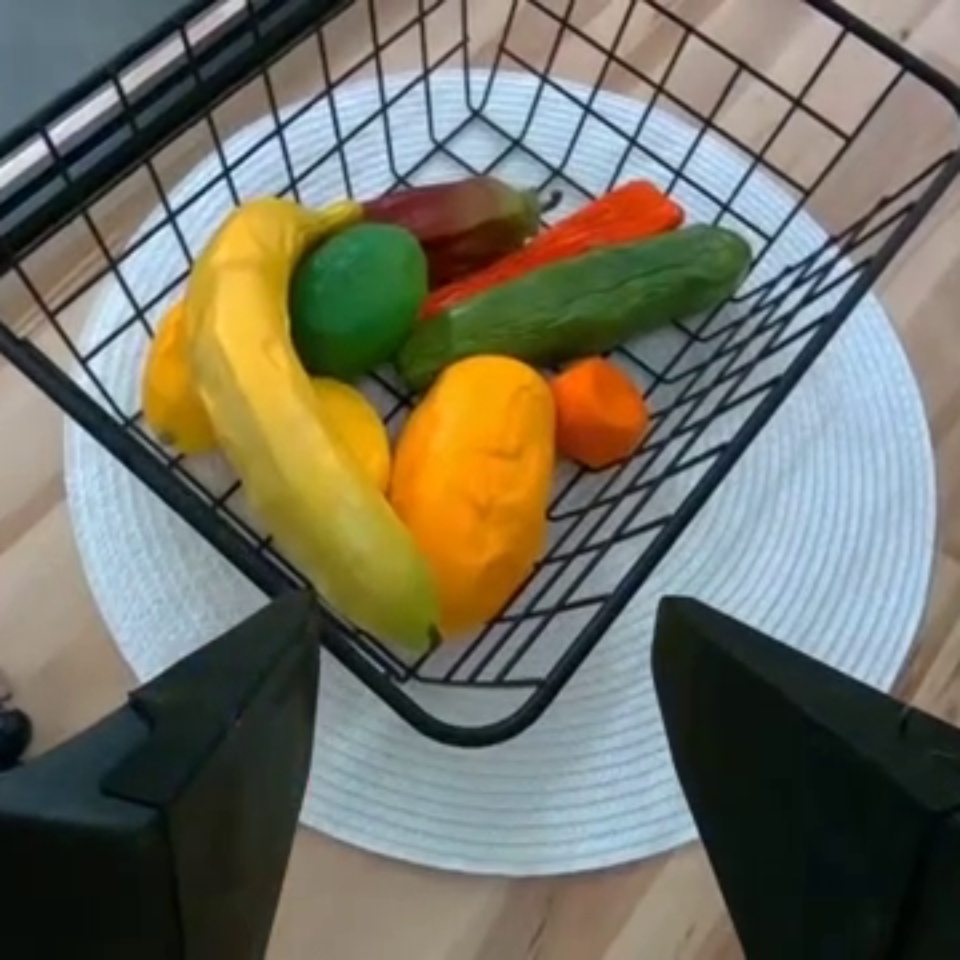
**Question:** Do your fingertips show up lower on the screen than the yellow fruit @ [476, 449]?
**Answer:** Yes.

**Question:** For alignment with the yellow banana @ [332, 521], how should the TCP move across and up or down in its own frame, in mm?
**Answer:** Go 40 millimetres left and 49 millimetres down.

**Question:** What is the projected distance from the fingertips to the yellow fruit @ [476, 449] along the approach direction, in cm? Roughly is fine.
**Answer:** About 20 centimetres.

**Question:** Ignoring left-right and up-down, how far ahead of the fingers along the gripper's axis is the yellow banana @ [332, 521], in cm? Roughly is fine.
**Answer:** Still 16 centimetres.

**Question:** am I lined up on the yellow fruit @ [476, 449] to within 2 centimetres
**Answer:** No.

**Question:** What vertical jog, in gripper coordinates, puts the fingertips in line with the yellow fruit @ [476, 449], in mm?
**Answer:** Move the gripper 36 millimetres down.

